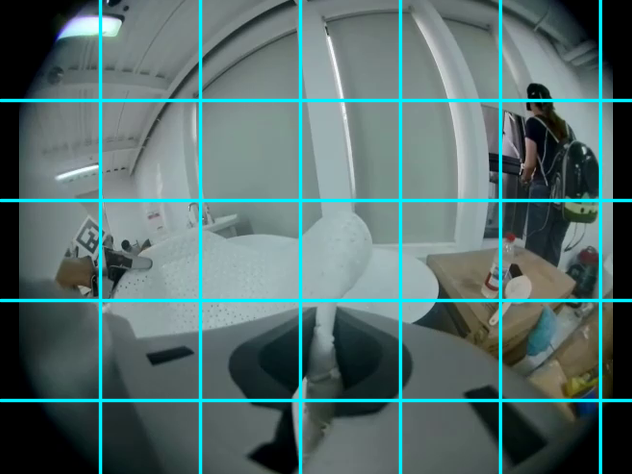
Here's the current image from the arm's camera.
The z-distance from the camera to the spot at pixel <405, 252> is 97.0 cm.
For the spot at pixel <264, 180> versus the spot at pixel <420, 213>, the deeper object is the spot at pixel <264, 180>.
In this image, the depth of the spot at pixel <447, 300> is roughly 41.2 cm.
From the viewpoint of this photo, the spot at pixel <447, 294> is 42.3 cm away.
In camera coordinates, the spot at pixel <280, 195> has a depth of 122.8 cm.
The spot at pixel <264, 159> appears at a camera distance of 116.7 cm.
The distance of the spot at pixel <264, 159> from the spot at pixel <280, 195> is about 36.2 cm.
